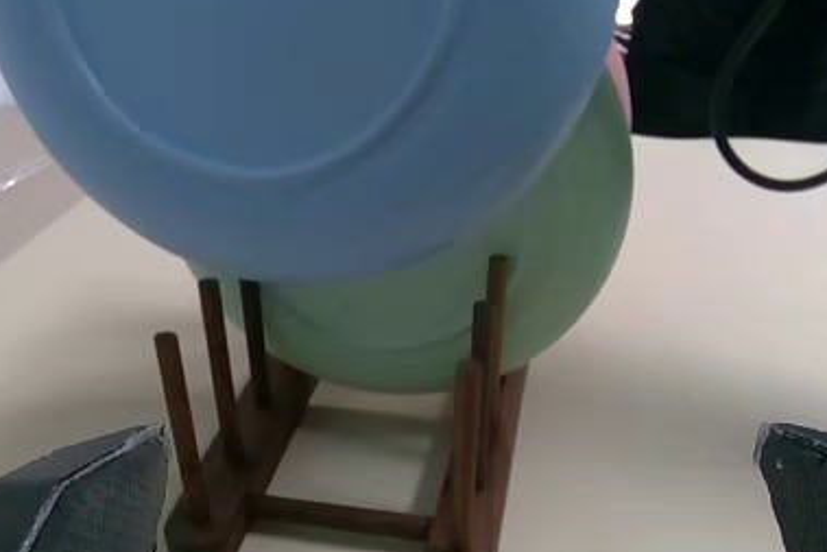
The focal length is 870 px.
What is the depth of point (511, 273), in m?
0.317
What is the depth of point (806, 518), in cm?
9.1
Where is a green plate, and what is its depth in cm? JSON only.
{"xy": [391, 332], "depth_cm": 34.2}
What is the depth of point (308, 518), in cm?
32.3
